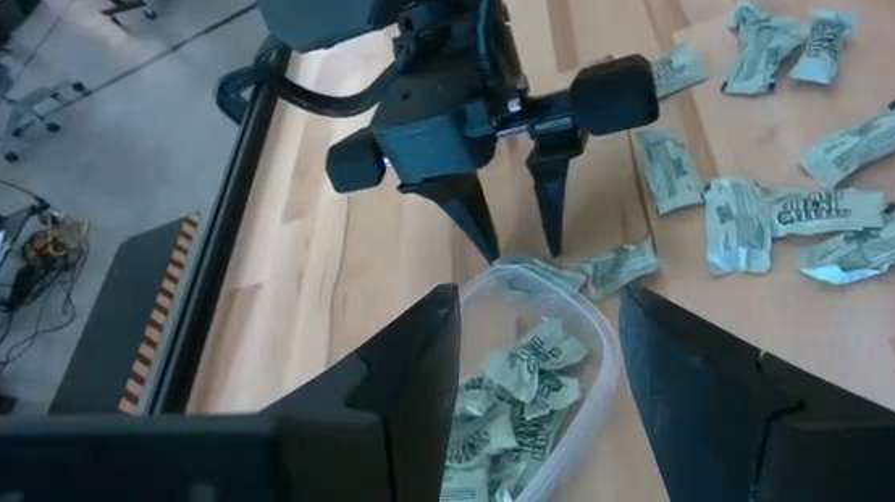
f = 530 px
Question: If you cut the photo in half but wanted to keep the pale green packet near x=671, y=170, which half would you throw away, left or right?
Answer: Left.

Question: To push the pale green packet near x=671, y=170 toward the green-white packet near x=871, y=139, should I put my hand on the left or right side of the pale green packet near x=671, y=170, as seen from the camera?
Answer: Left.

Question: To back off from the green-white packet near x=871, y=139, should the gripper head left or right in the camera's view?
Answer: Left.

